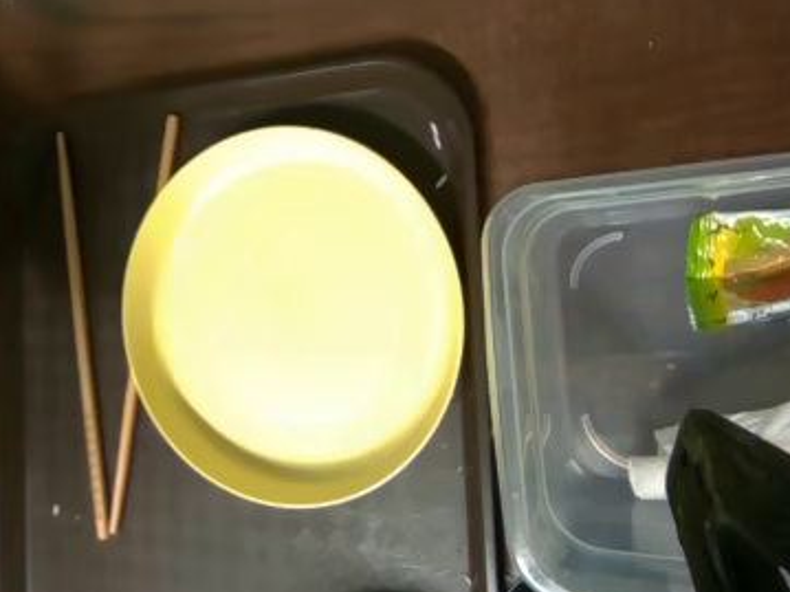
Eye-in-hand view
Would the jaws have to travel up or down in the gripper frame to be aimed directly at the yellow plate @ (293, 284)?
Down

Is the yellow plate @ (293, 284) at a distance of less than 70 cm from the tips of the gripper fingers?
Yep

